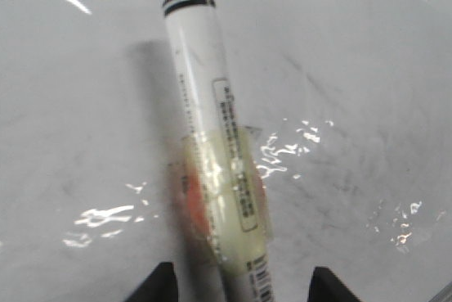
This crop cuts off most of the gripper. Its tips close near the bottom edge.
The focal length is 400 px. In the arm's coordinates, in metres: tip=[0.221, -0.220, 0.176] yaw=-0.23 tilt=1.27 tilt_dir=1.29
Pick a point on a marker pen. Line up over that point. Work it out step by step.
Marker pen: at (219, 188)
Spot straight below the gripper: (241, 294)
Error right in the picture ≈ -0.011 m
Error up in the picture ≈ 0.014 m
Picture right, in the arm's axes = (cos(yaw), sin(yaw)) = (cos(-0.23), sin(-0.23)) = (0.974, -0.228)
Picture up, in the arm's axes = (-sin(yaw), cos(yaw)) = (0.228, 0.974)
Move = error right × picture right + error up × picture up = -0.011 × (0.974, -0.228) + 0.014 × (0.228, 0.974) = (-0.008, 0.016) m
Target = tip + move = (0.221, -0.220) + (-0.008, 0.016) = (0.213, -0.204) m
Length of the move = √((-0.008)² + 0.016²) = 0.018 m
Lined up before moving (within 0.02 m)? 0.018 < 0.02, so yes
